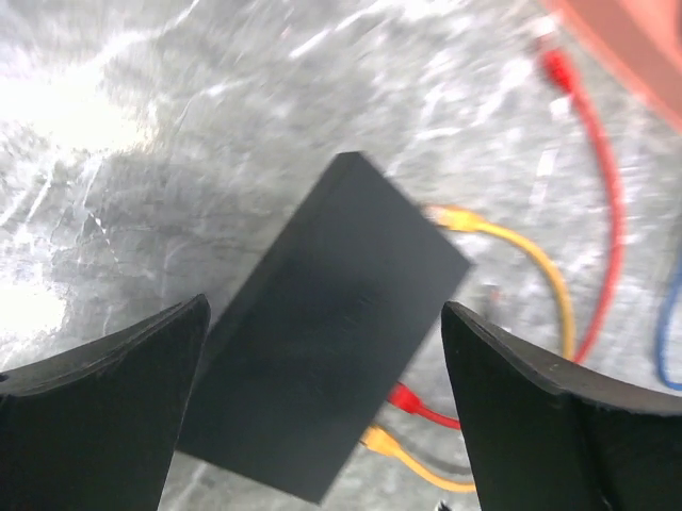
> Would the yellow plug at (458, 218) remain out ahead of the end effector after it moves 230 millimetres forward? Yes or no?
no
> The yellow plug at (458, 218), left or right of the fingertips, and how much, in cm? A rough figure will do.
right 8 centimetres
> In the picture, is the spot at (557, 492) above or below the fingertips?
below
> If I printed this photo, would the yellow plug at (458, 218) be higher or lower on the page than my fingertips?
higher
